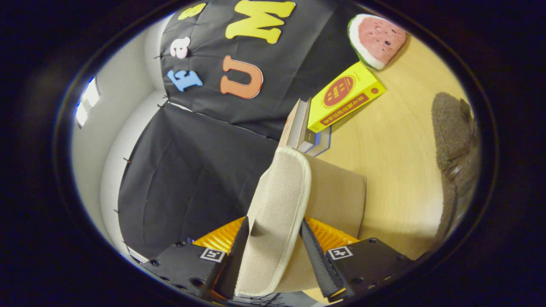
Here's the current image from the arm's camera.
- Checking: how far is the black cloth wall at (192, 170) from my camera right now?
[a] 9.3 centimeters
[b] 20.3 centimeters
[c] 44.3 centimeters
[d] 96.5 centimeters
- [d] 96.5 centimeters
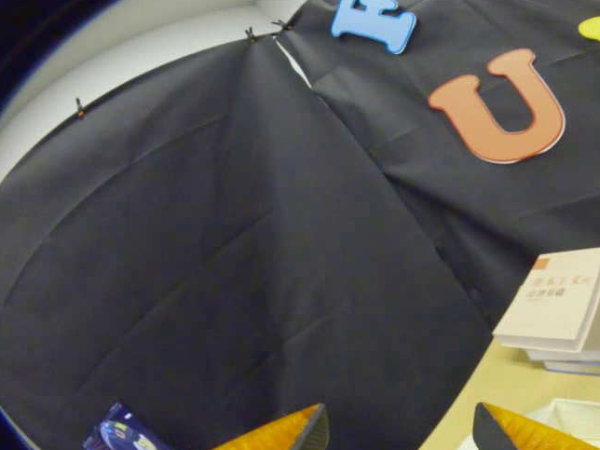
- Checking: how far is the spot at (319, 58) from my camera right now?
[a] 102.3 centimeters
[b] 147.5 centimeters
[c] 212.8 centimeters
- [a] 102.3 centimeters
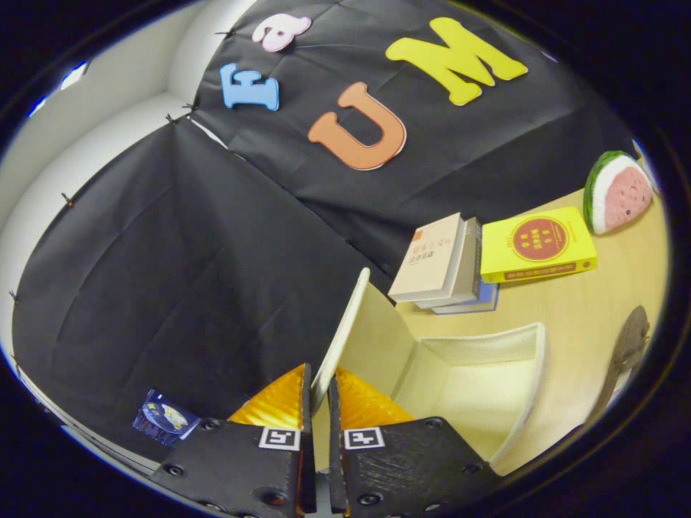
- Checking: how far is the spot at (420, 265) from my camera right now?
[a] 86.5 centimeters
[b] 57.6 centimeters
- [b] 57.6 centimeters
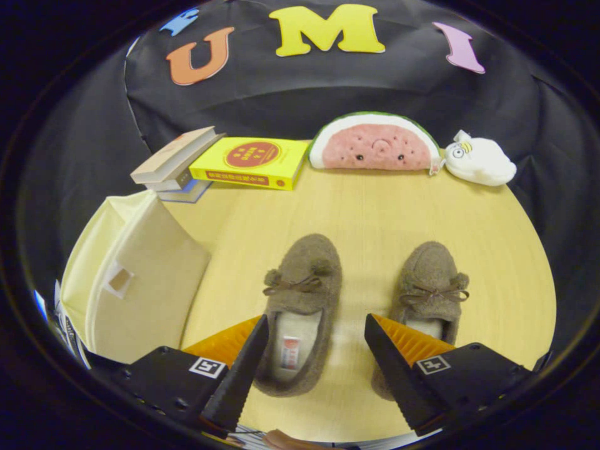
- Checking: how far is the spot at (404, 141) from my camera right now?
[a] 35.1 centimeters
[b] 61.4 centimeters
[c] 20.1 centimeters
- [a] 35.1 centimeters
